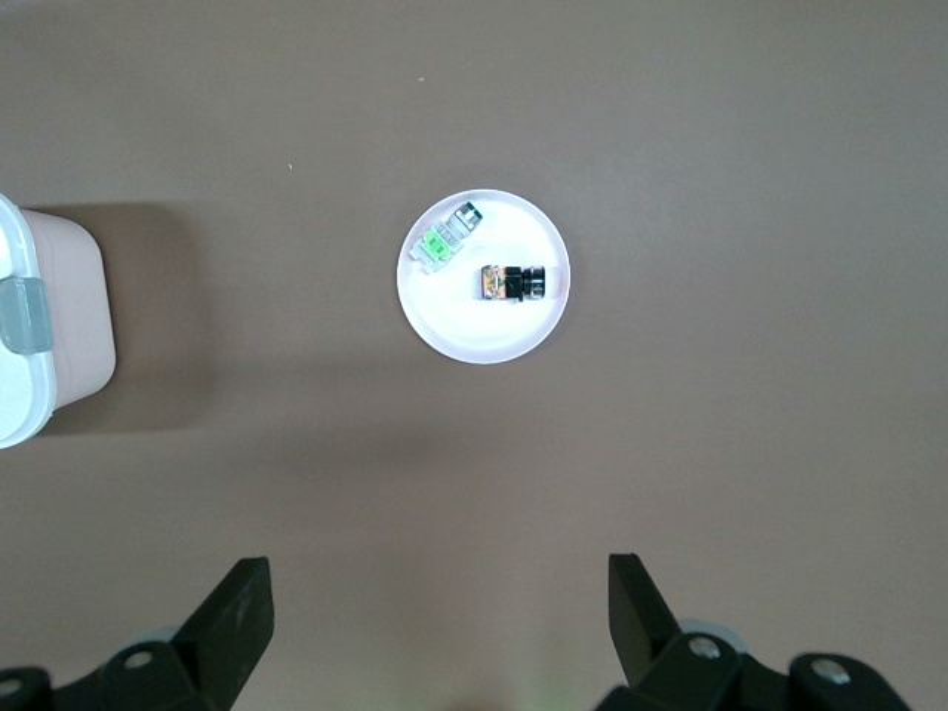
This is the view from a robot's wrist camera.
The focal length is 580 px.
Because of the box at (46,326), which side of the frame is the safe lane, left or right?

Right

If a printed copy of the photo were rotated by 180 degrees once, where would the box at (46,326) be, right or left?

Right

